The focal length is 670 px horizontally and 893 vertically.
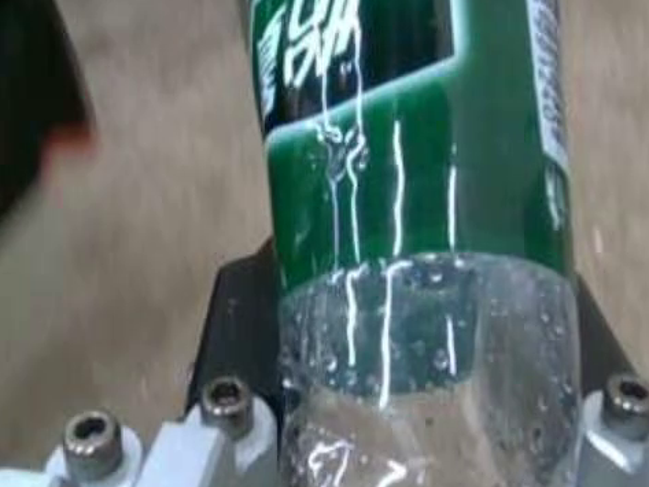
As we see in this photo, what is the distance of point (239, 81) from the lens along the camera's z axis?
673 mm

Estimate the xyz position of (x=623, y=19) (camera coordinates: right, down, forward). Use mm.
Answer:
(287, -161, 642)

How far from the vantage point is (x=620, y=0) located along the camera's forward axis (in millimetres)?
666

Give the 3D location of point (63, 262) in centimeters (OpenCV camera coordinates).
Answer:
(-21.8, 1.2, 56.0)

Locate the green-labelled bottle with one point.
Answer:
(404, 85)

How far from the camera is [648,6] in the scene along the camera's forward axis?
652 millimetres

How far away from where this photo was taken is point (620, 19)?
2.111ft

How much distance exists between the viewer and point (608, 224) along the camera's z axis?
1.617 ft

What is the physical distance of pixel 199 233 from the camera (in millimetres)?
555

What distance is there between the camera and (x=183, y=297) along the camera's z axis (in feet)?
1.69

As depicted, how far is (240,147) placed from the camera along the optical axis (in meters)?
0.61
